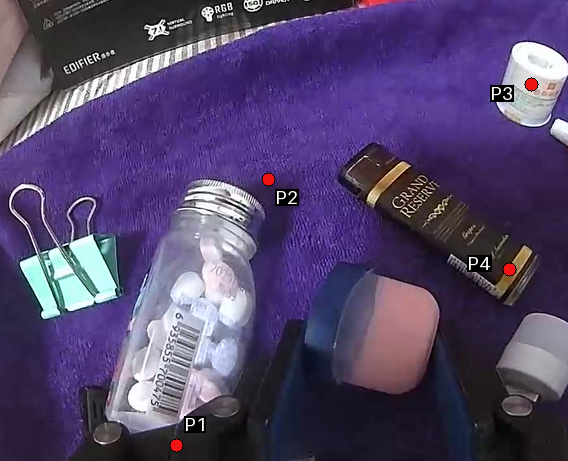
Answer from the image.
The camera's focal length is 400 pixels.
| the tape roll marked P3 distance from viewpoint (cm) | 13.9 |
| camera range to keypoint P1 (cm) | 6.9 |
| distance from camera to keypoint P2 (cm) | 16.4 |
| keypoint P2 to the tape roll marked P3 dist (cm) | 12.2 |
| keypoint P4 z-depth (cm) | 11.6 |
